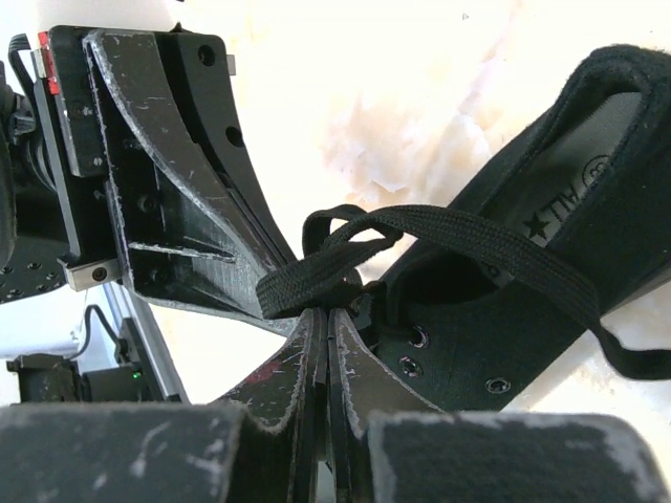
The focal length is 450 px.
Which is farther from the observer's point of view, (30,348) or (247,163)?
(30,348)

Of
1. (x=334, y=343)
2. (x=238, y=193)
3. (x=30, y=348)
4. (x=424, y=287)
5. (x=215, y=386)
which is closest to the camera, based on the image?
(x=334, y=343)

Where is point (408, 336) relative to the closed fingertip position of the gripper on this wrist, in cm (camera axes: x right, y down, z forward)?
(2.7, 0.7, 0.2)

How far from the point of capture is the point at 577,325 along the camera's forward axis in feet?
0.42

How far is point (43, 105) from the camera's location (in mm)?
164

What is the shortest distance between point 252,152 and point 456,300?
0.26m

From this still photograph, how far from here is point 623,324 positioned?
16.0 centimetres

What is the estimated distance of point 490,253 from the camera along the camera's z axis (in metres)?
0.12

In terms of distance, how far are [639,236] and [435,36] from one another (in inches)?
6.00

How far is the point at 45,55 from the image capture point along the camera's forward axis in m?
0.15

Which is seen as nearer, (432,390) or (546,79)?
(432,390)

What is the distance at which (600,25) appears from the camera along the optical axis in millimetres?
166

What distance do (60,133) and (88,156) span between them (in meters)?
0.01

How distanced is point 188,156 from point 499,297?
11.5cm

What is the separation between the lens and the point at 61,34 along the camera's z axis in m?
0.15

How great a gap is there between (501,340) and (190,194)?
0.11 meters

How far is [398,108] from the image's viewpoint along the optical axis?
0.793 feet

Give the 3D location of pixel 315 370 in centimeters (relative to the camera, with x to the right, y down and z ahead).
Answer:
(-0.4, 2.5, 9.5)

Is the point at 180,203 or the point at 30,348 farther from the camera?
the point at 30,348

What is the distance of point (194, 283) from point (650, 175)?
158 millimetres

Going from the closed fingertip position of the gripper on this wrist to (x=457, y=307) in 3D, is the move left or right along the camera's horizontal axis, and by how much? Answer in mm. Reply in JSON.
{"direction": "right", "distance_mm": 41}

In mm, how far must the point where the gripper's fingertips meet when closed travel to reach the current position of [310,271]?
20

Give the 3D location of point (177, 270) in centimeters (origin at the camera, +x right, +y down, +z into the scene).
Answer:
(-6.6, 0.8, 19.0)

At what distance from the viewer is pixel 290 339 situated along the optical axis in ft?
0.37

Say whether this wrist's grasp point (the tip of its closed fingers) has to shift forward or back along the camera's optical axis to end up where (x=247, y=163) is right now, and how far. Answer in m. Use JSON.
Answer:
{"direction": "forward", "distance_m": 0.029}

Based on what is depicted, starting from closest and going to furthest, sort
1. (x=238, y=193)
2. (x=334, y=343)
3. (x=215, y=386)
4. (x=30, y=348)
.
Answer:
(x=334, y=343)
(x=238, y=193)
(x=215, y=386)
(x=30, y=348)

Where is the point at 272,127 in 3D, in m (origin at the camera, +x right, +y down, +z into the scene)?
(-0.047, -0.092, 0.338)
